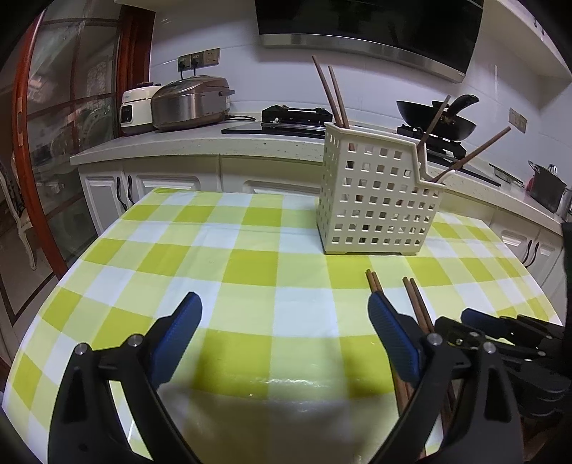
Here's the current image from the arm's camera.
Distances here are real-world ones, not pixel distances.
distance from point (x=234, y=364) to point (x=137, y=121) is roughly 1016 mm
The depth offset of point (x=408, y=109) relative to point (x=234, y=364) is 386 mm.
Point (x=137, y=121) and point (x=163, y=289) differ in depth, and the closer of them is point (x=163, y=289).
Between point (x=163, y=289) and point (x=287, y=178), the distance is 361 mm.
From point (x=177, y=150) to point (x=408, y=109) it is 682 mm.
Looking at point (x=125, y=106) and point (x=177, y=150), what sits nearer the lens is point (x=177, y=150).
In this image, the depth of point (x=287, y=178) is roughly 481 mm.
